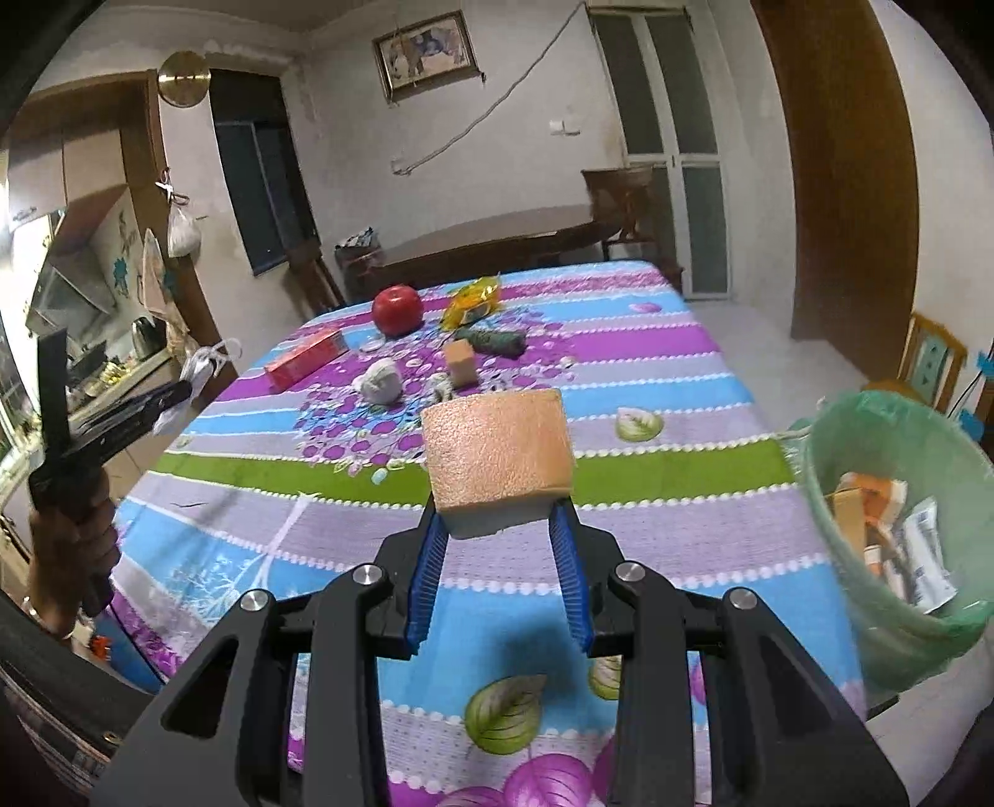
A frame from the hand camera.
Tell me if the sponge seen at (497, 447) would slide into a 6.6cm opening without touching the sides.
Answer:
Yep
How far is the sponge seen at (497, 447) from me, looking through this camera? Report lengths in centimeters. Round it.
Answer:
11cm.
